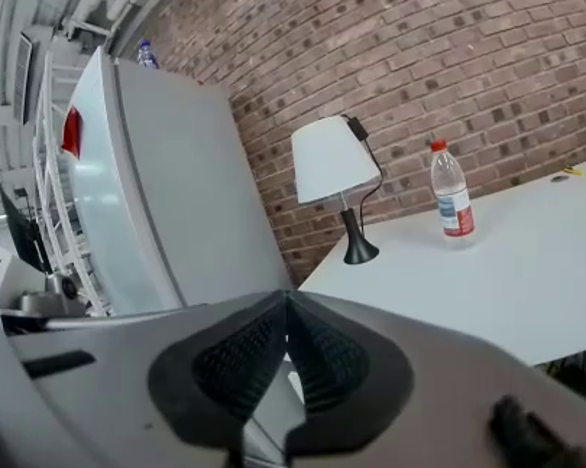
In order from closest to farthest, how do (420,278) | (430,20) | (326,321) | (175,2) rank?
(326,321)
(420,278)
(430,20)
(175,2)

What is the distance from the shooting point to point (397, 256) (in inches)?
20.51

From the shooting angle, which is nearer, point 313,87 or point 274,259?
point 313,87

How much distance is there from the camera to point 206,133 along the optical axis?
696mm

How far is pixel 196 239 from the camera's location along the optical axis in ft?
2.003

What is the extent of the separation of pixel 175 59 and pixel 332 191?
4.308 feet

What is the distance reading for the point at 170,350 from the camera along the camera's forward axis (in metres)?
0.058

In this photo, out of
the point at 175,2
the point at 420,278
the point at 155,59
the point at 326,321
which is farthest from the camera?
the point at 175,2

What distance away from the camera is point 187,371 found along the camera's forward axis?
5.2 centimetres

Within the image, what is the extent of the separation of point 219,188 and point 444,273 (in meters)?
0.690

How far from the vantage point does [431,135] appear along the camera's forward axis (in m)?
0.630

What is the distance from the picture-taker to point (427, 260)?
44.4cm

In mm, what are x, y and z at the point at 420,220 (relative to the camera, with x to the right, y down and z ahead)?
(416, -30, 661)

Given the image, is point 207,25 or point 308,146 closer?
point 308,146

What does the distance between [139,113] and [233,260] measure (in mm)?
546

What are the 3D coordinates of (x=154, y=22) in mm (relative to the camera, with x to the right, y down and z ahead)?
(-1000, -1420, 889)

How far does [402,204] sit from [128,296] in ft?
3.268

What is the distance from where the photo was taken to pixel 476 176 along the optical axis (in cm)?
61.7

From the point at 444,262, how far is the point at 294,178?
0.658 m

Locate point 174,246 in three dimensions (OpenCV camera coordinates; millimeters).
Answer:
(-314, 43, 545)

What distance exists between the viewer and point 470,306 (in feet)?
0.917

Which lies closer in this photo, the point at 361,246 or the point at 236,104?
the point at 361,246

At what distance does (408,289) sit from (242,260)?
55.0 cm
